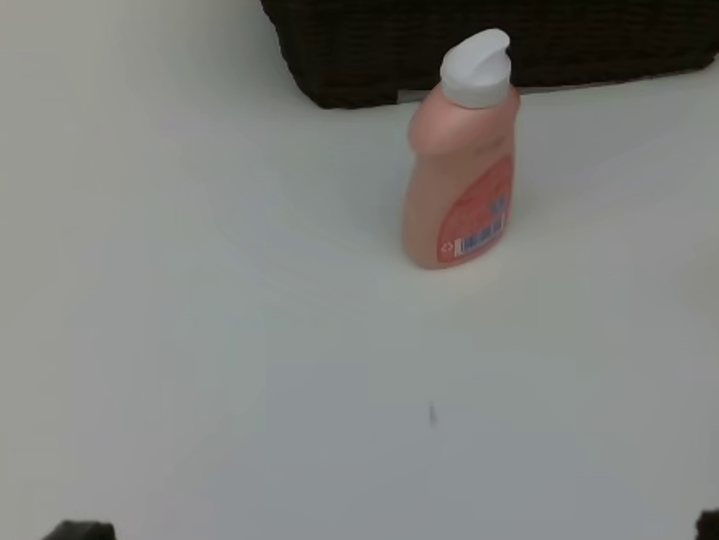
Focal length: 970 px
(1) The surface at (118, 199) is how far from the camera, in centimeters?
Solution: 52.4 cm.
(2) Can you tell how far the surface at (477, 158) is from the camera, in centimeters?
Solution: 42.0 cm.
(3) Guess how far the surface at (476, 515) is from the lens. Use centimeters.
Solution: 40.2 cm.
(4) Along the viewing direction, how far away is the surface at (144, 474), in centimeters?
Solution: 41.6 cm.
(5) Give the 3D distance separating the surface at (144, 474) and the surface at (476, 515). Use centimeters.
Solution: 14.1 cm.
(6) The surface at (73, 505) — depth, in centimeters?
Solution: 40.7 cm.
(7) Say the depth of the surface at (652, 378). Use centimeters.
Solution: 44.6 cm.
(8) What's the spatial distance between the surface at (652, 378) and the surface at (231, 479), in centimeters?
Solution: 19.6 cm.
